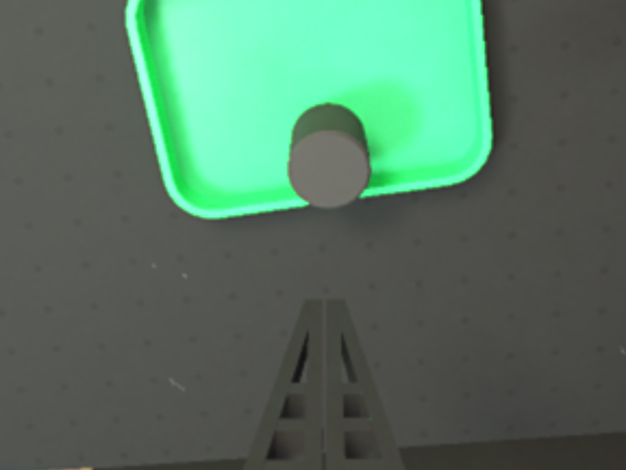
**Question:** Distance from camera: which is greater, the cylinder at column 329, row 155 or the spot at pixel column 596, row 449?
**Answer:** spot at pixel column 596, row 449

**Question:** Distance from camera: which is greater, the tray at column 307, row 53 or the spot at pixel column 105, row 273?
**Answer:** spot at pixel column 105, row 273

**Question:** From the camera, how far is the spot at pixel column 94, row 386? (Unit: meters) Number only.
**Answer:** 0.297

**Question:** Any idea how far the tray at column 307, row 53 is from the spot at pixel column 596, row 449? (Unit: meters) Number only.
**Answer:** 0.675

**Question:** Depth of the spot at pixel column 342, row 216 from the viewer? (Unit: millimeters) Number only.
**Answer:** 262

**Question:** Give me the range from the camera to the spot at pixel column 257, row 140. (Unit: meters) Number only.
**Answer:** 0.245

